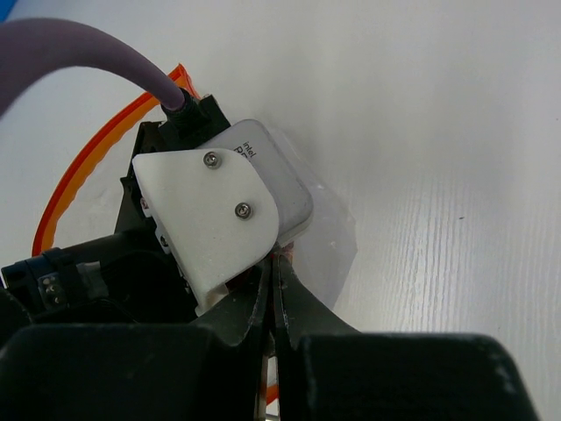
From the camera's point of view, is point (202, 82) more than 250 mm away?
Yes
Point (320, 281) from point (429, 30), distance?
The segment joining point (320, 281) and point (429, 30) has a length of 227 mm.
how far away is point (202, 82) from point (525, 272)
In the real scene, point (525, 272) and point (202, 82) are separated by 317 mm, point to point.
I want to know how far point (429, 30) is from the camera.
From where the picture was taken, point (429, 30) is about 277 mm away.
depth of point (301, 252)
From the lens, point (301, 252) is about 302 mm away.
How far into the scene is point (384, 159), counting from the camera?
The z-distance from the camera to point (384, 159) is 286 mm.
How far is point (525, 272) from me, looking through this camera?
In camera coordinates, point (525, 272) has a depth of 265 mm.
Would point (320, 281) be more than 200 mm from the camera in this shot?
Yes
